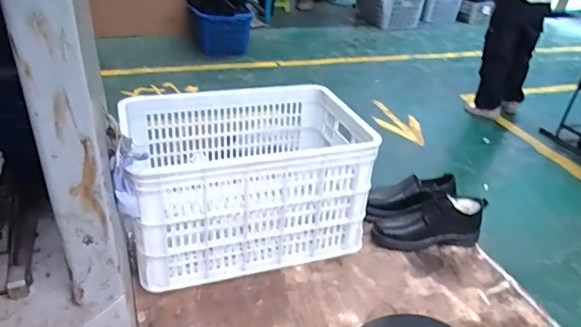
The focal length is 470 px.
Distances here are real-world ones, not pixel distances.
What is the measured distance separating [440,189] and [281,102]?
1.465 ft

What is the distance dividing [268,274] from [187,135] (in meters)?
0.39

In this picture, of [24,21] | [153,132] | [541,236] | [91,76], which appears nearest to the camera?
[24,21]

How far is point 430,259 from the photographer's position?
3.603 feet

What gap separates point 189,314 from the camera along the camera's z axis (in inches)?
36.09

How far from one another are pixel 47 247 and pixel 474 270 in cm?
87.4

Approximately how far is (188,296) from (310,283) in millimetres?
259

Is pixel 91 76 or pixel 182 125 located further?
pixel 182 125

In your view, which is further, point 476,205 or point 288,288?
point 476,205

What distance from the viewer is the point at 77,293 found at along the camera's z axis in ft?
2.21

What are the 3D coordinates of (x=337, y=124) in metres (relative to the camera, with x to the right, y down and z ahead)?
(0.115, -0.096, 1.146)

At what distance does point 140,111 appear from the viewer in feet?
3.49

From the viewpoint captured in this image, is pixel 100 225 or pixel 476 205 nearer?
pixel 100 225

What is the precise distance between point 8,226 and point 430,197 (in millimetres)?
857

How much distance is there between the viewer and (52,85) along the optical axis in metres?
0.52

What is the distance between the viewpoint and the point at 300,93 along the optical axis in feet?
3.95

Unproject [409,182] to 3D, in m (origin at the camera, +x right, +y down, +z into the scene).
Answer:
(0.303, 0.049, 1.190)

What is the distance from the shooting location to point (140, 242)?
0.90m

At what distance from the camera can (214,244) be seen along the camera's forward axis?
0.96 m

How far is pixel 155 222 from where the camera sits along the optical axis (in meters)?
0.88

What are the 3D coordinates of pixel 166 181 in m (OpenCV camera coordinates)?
(-0.226, 0.034, 0.851)

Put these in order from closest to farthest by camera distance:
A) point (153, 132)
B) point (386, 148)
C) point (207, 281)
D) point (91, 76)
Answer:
point (91, 76), point (207, 281), point (153, 132), point (386, 148)

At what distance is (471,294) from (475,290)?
0.02m
